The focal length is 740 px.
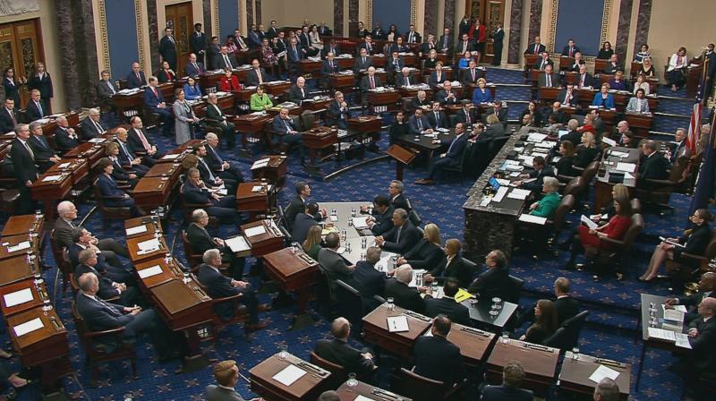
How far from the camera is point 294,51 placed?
71.6 feet

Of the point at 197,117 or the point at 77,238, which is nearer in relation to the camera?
the point at 77,238

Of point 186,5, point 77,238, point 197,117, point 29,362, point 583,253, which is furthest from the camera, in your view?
point 186,5

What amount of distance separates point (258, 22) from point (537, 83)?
967 centimetres

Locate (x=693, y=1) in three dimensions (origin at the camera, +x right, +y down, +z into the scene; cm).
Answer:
(942, -560, 2072)

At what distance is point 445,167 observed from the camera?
14523 millimetres

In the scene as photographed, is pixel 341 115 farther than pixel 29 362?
Yes

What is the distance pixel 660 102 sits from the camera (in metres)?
19.4

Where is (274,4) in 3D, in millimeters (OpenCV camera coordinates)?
(-2870, -6706, 25281)

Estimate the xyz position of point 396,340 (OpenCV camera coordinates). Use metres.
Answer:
(0.40, 1.49, 7.84)

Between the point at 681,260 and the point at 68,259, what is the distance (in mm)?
8165

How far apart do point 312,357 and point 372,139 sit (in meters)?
9.51

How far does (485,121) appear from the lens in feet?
52.6

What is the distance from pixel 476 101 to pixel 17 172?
10418mm

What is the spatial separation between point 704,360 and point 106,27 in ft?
50.0

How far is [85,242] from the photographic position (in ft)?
30.2

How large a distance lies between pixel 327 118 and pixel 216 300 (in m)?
8.48

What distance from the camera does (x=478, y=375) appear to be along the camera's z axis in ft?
25.6

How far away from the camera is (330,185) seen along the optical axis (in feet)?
47.5

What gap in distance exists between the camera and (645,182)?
12805 mm

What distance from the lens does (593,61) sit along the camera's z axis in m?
22.2

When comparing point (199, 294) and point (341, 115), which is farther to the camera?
point (341, 115)

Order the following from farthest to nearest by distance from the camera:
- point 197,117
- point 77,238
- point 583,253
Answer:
point 197,117, point 583,253, point 77,238
